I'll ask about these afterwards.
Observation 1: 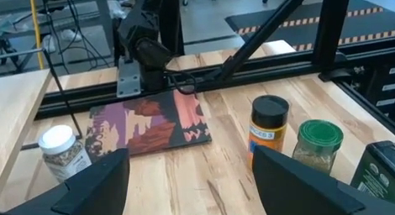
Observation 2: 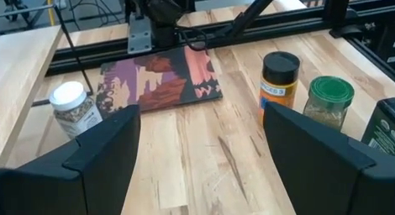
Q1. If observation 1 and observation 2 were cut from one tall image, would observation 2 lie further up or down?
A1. down

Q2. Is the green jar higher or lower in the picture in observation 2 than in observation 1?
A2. higher

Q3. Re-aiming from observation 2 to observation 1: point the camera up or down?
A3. up

